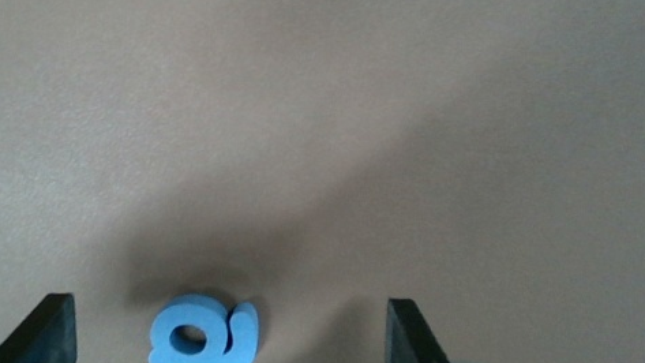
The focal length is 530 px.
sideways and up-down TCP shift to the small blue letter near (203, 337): Left: 1 cm and down: 1 cm
